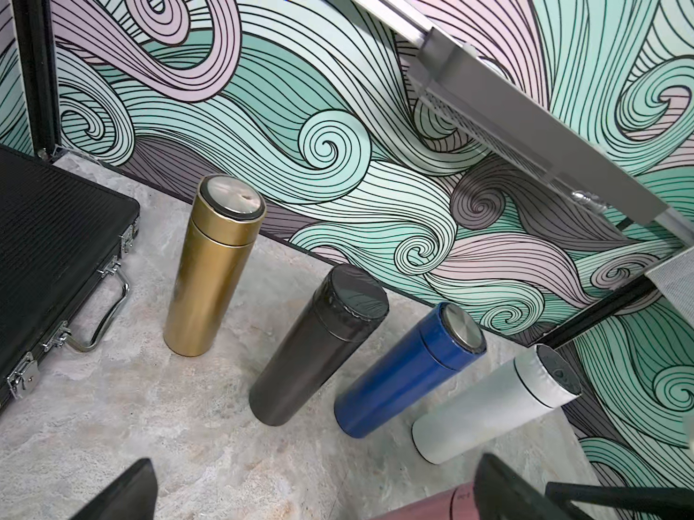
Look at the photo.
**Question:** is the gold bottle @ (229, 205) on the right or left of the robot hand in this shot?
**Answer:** left

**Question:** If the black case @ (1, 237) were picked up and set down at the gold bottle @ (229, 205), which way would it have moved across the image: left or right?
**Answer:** right

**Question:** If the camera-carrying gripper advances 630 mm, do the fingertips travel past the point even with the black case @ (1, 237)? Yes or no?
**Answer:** Yes.

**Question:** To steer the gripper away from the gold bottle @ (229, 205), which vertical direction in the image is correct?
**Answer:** down

